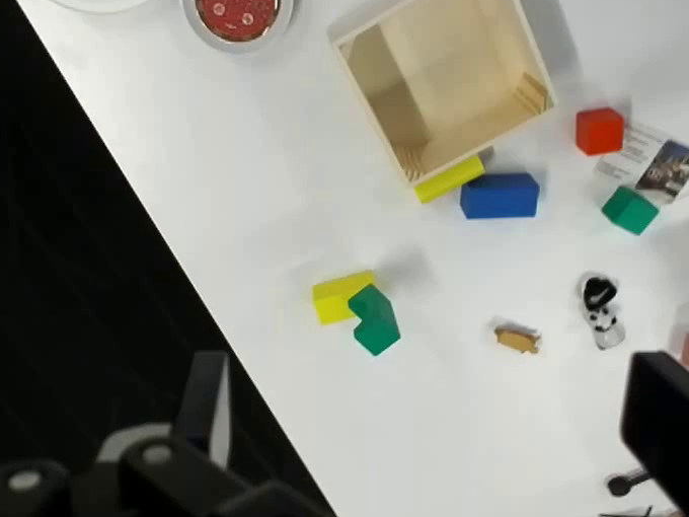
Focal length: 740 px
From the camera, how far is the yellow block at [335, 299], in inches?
26.9
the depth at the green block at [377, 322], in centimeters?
63.1
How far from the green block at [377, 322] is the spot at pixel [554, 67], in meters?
0.256
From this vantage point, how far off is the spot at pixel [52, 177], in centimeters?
137.3
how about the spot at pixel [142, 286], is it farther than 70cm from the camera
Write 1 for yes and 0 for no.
1
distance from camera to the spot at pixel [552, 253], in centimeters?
71.5
